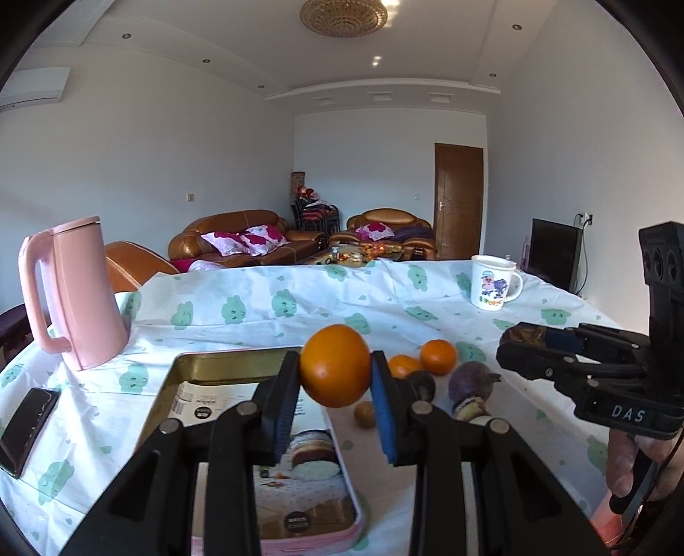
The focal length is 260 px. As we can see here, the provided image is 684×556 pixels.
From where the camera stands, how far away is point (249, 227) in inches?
124.74

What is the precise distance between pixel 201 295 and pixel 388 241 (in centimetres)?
321.5

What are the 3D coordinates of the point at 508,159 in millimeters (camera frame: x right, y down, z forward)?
(2437, -1865, 2700)

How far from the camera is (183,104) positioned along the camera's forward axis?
203.2 centimetres

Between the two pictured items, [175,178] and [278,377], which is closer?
[278,377]

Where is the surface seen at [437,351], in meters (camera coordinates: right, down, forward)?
(0.121, 0.069, 0.287)

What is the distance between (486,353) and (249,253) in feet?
8.366

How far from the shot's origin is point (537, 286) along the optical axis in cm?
44.7

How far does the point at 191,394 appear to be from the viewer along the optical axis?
9.41 inches

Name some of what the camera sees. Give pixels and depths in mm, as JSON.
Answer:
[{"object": "orange", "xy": [334, 371], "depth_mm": 104}]

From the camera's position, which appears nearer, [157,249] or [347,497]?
[347,497]

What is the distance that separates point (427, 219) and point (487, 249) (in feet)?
3.890

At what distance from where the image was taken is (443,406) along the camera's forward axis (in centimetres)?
23.5

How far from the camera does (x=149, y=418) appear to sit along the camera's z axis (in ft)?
0.498

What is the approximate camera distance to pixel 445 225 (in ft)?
13.464

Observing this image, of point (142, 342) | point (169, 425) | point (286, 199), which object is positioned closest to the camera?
point (169, 425)

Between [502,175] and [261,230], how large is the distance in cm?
355.6

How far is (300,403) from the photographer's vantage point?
0.811 ft
